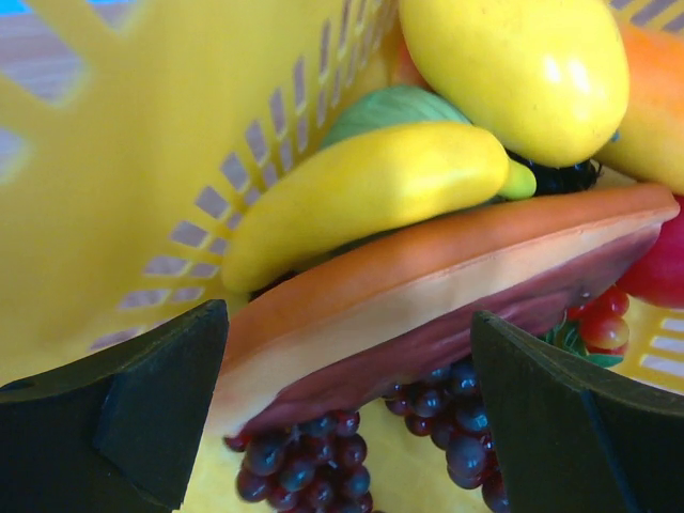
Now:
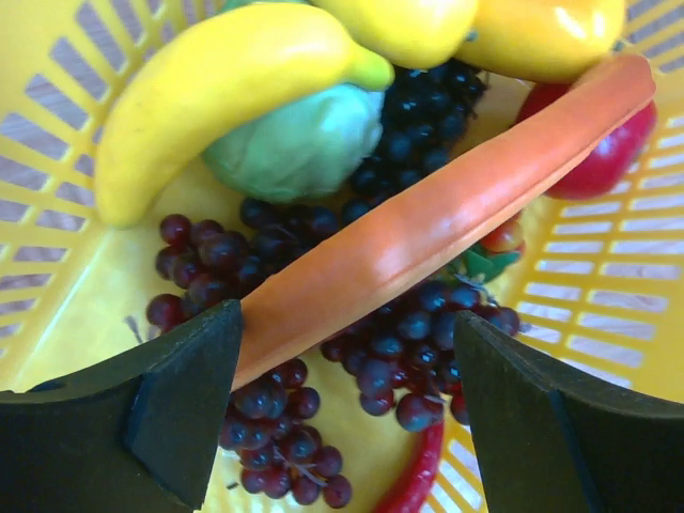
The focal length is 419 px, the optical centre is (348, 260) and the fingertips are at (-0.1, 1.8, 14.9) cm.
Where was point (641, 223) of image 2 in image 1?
out of view
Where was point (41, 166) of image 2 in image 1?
[183, 255]
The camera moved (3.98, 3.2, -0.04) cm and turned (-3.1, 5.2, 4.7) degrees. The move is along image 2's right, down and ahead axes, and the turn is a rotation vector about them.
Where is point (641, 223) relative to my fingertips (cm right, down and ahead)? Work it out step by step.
Same point in image 1: out of view, so can't triangulate
Depth by eye ≈ 23.7 cm
Right of the camera ≈ 16.8 cm
Down from the camera ≈ -2.1 cm
Offset = (right, down, depth) - fingertips = (16.8, -2.1, 23.7) - (-0.1, 1.8, 14.9) = (16.9, -3.9, 8.8) cm
Would closing now pinch that exact spot? no
